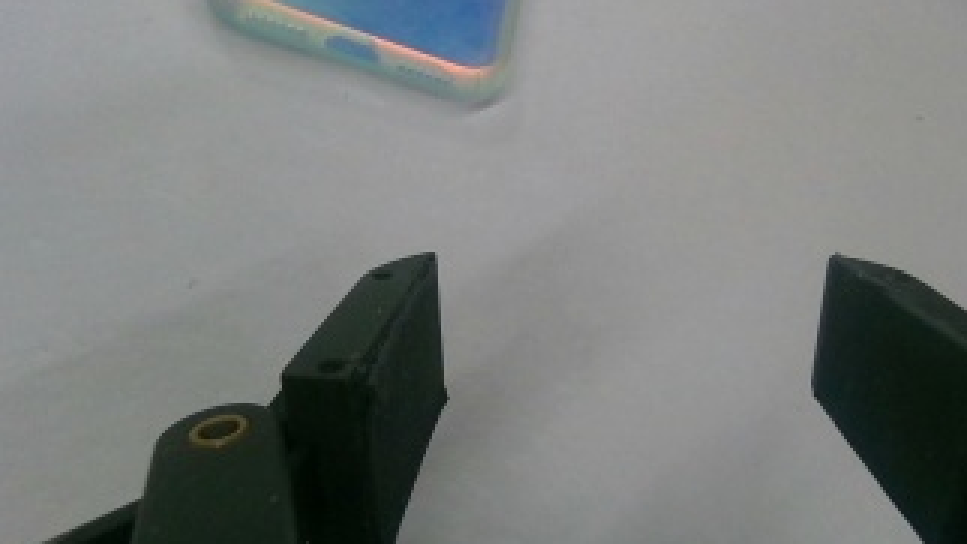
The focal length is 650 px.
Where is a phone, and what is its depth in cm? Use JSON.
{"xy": [394, 1], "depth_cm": 17.1}
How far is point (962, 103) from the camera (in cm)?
24.3
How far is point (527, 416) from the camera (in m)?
0.14
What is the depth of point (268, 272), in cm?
13.5
